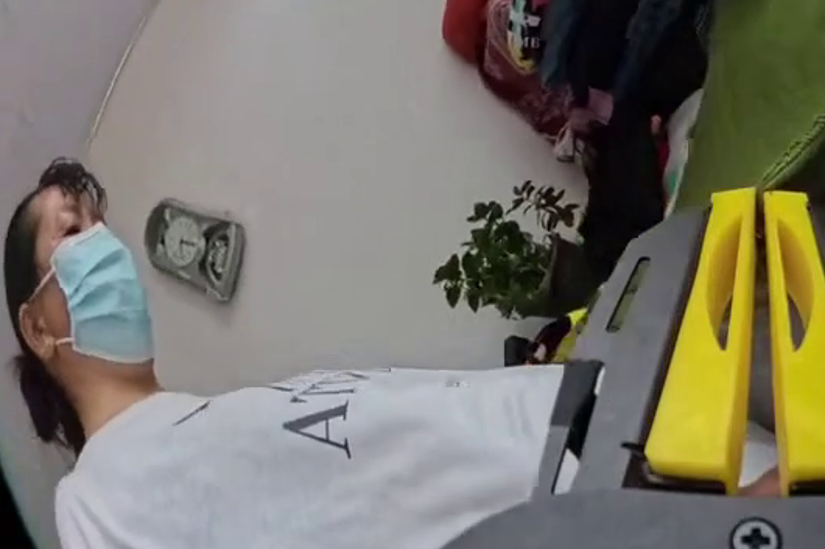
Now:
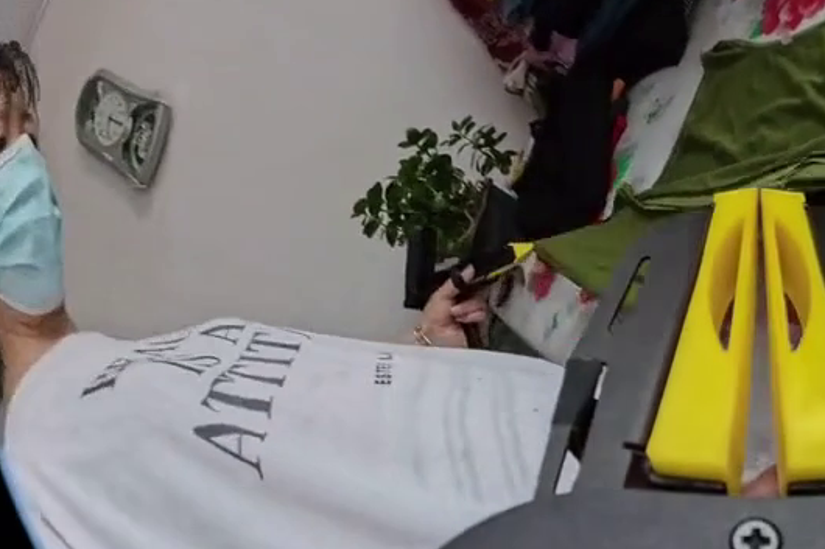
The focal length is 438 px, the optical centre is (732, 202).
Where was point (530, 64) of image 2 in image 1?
[574, 130]
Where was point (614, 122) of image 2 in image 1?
[658, 151]
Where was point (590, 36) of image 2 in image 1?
[621, 83]
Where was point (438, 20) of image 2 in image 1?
[483, 111]
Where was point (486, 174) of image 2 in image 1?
[552, 230]
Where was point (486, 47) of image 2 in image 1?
[532, 126]
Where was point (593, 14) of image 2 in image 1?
[620, 65]
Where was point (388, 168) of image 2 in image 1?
[462, 241]
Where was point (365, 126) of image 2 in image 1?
[432, 213]
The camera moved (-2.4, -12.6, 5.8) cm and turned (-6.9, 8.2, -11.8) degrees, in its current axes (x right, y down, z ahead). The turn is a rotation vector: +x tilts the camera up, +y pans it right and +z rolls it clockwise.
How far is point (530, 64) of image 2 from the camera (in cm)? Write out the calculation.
Same point in image 1: (574, 130)
Lens distortion: too large to triangulate
Depth by eye ≈ 161.0 cm
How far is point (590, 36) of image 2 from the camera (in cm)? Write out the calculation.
Same point in image 1: (621, 83)
Lens distortion: too large to triangulate
Depth by eye ≈ 104.3 cm
